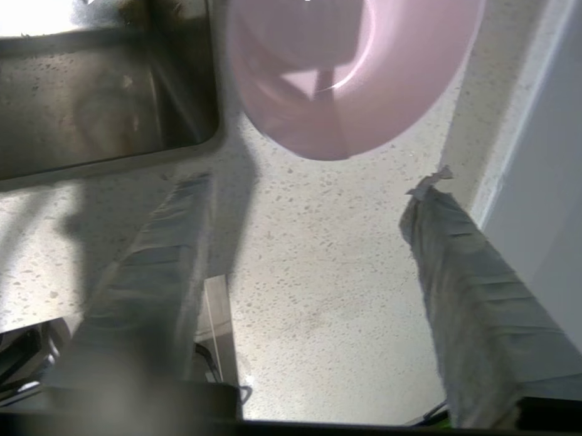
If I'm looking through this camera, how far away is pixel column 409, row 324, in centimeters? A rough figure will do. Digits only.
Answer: 43
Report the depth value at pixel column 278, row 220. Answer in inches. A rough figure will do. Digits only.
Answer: 11
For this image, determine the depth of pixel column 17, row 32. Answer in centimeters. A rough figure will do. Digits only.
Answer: 32
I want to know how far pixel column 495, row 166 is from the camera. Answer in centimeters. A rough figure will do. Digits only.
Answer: 27
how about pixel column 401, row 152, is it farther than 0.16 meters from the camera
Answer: yes
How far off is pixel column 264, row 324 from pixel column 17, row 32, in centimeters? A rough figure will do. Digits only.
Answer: 32
